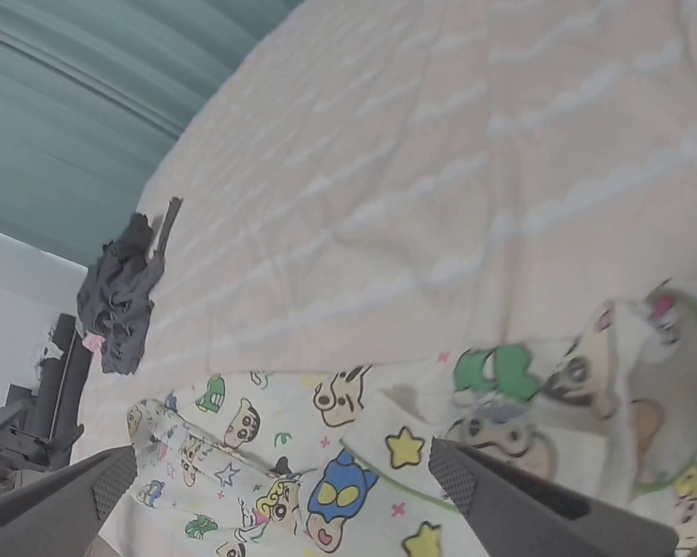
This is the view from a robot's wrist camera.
<question>Say how far the spot at (397, 413) is from the spot at (525, 226). Give it in cm. A rough figure will do. Reply in plain English.</question>
<answer>Estimated: 14cm.</answer>
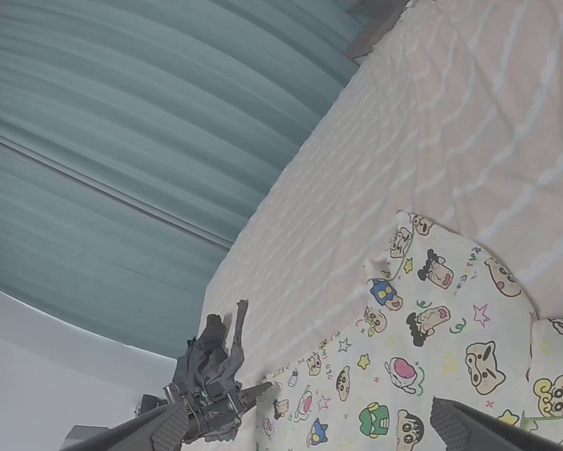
<question>Say how far the spot at (98, 379) is from the spot at (335, 282). Give it in cm. A rough figure will do. Reply in plain English.</question>
<answer>Estimated: 257cm.</answer>
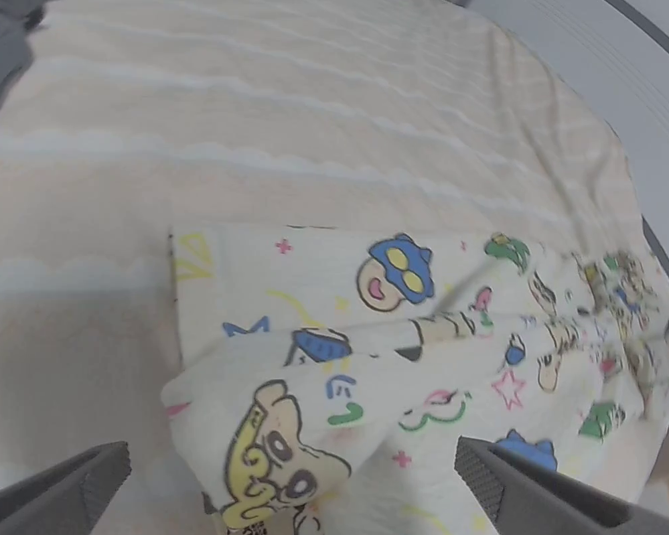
<question>Say how far the spot at (565, 403) is from the spot at (50, 140). Give it in cm. A rough figure will do. Reply in plain English.</question>
<answer>Estimated: 32cm.</answer>
